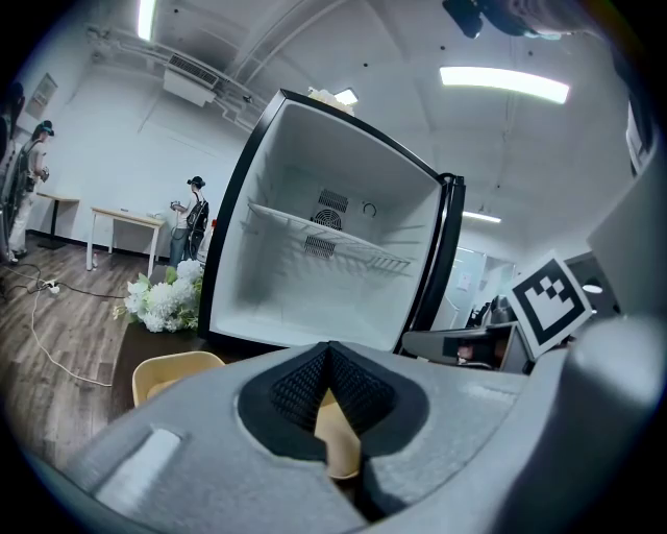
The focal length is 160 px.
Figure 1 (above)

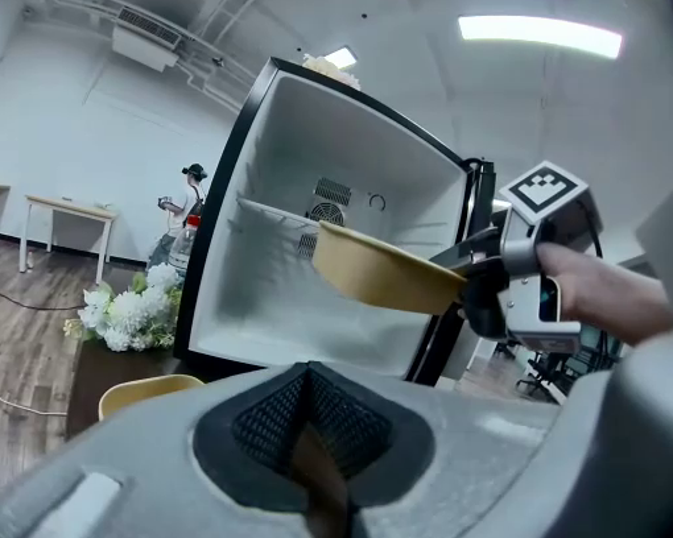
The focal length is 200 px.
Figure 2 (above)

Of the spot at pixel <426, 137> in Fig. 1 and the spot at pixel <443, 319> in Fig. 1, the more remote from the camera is the spot at pixel <426, 137> in Fig. 1.
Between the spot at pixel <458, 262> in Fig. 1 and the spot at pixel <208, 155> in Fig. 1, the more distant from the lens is the spot at pixel <458, 262> in Fig. 1.
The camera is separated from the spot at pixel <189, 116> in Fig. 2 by 206.2 cm.
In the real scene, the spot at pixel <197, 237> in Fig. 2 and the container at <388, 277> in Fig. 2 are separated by 22.3 cm, point to point.
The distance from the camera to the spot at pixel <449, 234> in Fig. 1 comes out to 29.2 cm.
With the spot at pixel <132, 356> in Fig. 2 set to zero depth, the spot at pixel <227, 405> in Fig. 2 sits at -13.5 cm.
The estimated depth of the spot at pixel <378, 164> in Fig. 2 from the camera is 41.0 cm.
